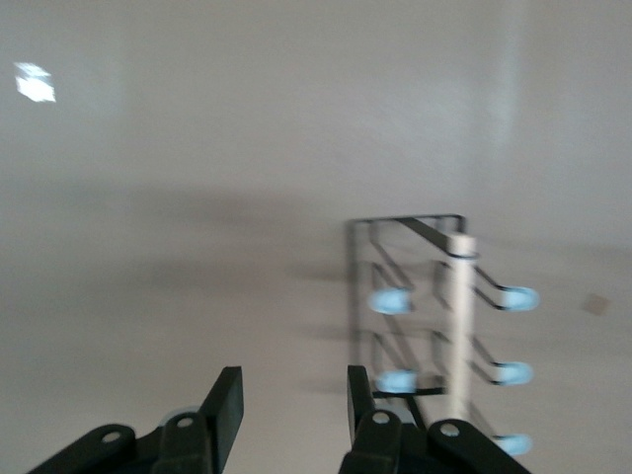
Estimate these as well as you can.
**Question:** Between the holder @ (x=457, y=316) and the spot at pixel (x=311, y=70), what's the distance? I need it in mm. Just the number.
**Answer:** 292

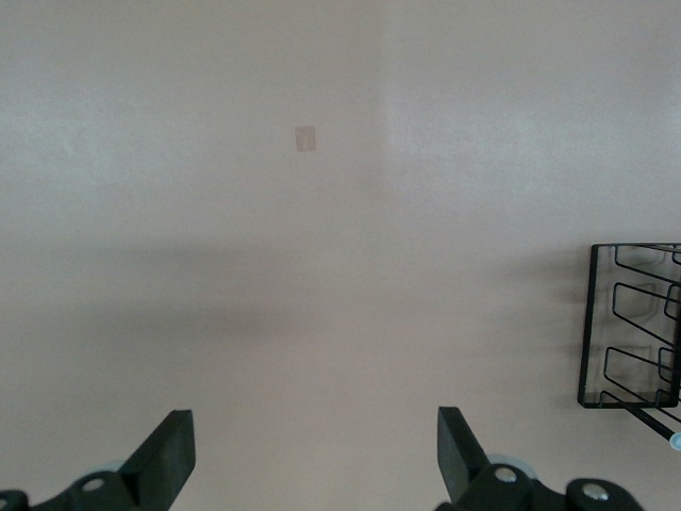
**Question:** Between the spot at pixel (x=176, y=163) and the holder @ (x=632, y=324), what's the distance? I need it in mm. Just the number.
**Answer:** 631

